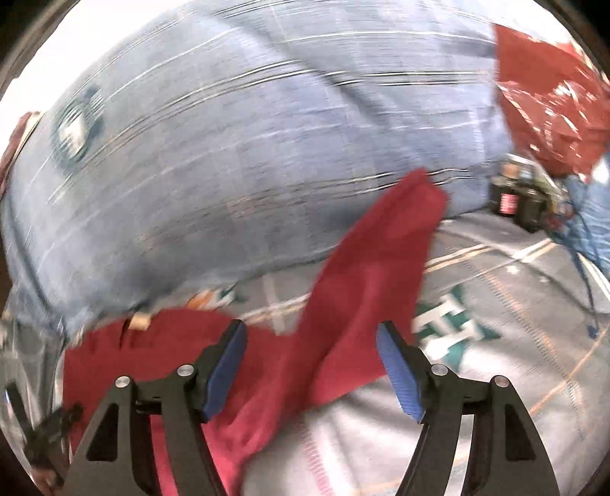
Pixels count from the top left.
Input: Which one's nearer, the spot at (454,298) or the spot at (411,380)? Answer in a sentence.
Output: Checking the spot at (454,298) against the spot at (411,380), the one with less depth is the spot at (411,380).
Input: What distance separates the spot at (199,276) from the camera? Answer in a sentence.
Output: Judging by eye, the spot at (199,276) is 12.2 inches from the camera.
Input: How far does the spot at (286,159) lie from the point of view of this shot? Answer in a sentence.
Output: The spot at (286,159) is at a depth of 9.8 inches.
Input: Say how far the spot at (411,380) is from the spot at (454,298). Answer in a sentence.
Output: distance from the spot at (411,380) to the spot at (454,298) is roughly 6.5 inches
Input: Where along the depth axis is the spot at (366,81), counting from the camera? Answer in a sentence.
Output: Seen from the camera, the spot at (366,81) lies at a depth of 8.3 inches.
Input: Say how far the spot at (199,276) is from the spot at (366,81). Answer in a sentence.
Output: Measured point to point, the spot at (199,276) and the spot at (366,81) are 13.3 inches apart.
